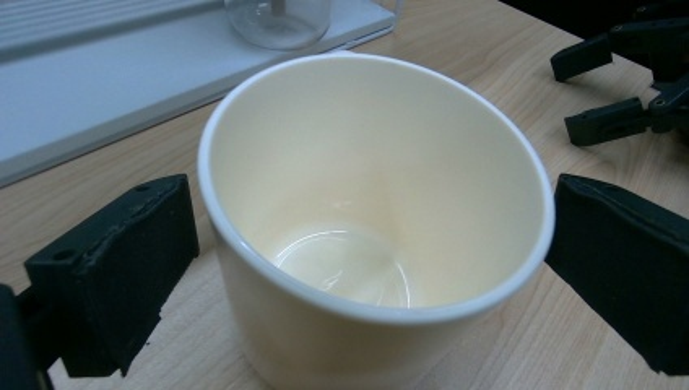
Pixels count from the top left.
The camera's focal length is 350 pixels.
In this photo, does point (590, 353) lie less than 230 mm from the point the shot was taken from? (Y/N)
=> Y.
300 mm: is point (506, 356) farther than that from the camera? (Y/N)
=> N.
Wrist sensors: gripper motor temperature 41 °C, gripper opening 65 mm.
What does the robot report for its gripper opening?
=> The gripper opening is reported as 65 mm.
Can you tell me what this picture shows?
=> An empty cream-colored cup with a white rim sits on a wood-grain table between two black gripper fingers, with a clear container and another black gripper in the background.
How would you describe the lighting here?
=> Soft and somewhat dim
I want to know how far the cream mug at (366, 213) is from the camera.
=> 155 mm.
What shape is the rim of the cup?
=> Round
